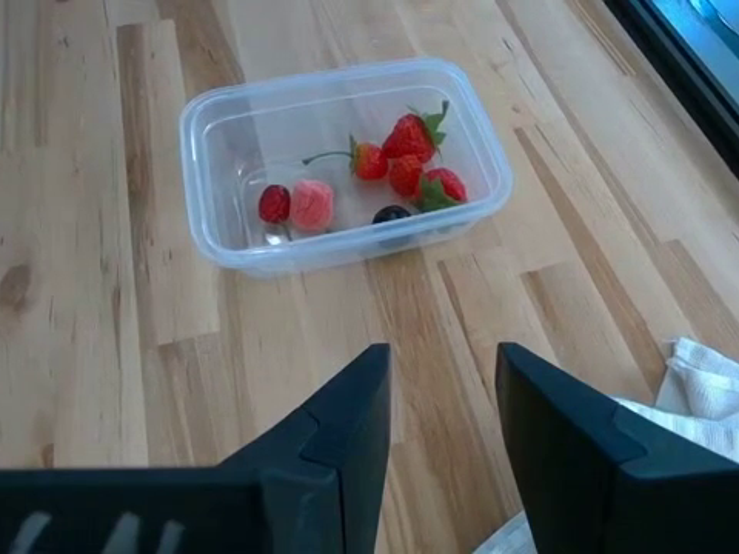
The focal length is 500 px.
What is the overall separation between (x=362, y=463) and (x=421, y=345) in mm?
215

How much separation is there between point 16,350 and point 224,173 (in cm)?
15.2

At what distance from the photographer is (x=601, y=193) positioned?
0.336 m

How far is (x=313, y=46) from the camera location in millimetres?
396

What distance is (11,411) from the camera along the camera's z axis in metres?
0.262

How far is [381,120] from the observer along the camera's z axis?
1.145ft

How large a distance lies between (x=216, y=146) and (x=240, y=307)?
10.5 centimetres

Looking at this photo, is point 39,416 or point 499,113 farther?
point 499,113

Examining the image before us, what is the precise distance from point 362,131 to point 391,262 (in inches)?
4.10

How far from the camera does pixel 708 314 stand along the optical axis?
0.295 m

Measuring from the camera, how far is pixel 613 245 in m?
0.317

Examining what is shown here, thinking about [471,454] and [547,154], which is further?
[547,154]

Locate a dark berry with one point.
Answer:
(390,216)

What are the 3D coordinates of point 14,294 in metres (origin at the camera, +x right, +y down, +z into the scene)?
(-0.200, 0.010, 0.292)

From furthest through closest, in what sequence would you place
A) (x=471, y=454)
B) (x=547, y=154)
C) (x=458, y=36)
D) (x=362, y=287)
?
(x=458, y=36) → (x=547, y=154) → (x=362, y=287) → (x=471, y=454)

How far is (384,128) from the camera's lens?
0.353m

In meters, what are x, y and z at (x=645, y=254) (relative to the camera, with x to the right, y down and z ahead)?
(0.180, -0.015, 0.314)

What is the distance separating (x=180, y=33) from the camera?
39.9cm
